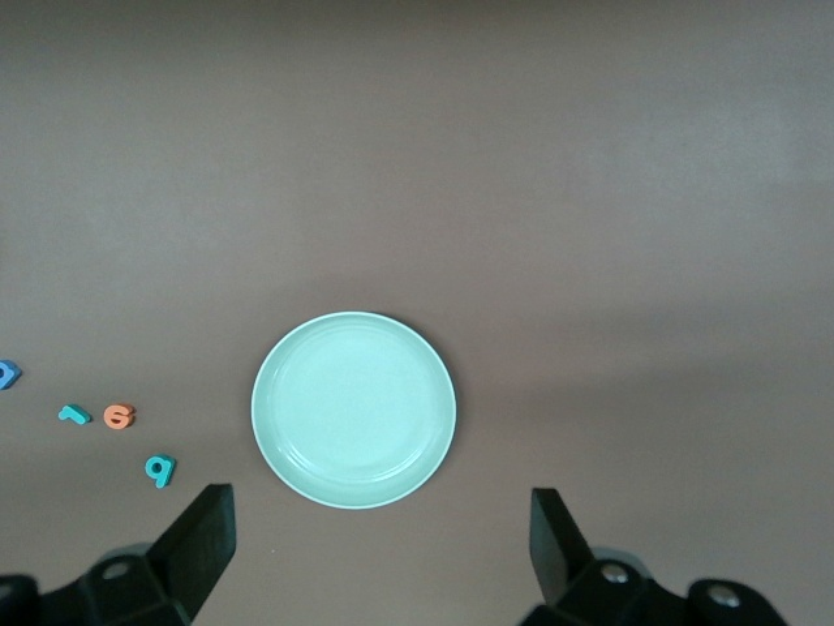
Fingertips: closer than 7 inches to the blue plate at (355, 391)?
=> No.
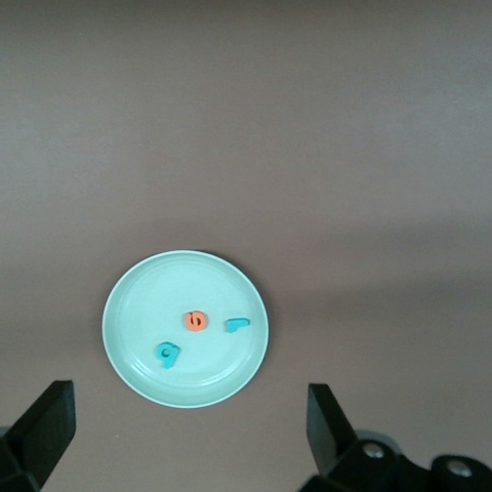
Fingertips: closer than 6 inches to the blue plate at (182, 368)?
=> No.
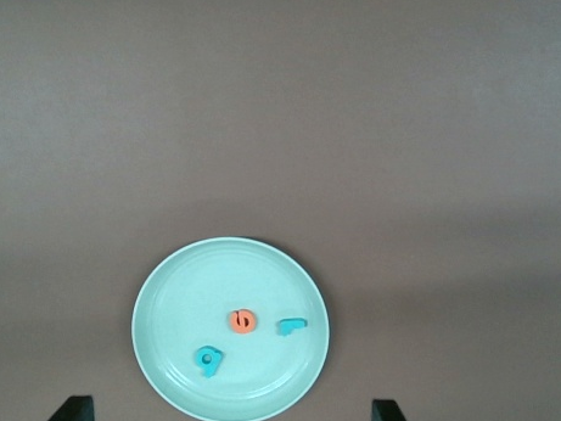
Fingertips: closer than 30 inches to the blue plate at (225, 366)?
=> Yes.
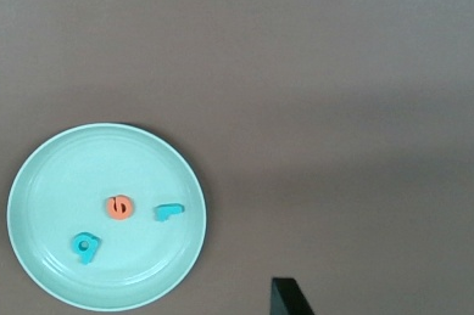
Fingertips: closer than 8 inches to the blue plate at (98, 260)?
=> No.
